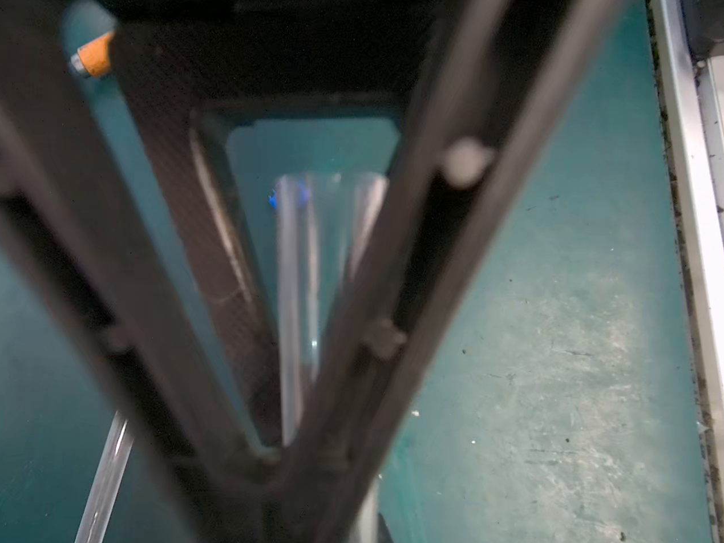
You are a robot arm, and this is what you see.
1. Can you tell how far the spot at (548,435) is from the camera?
0.197 meters.
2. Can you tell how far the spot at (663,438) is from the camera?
0.192 meters.
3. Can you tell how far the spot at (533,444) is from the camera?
0.196 meters.
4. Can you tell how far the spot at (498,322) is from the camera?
0.220 meters.
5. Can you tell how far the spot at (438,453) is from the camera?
0.198 meters.
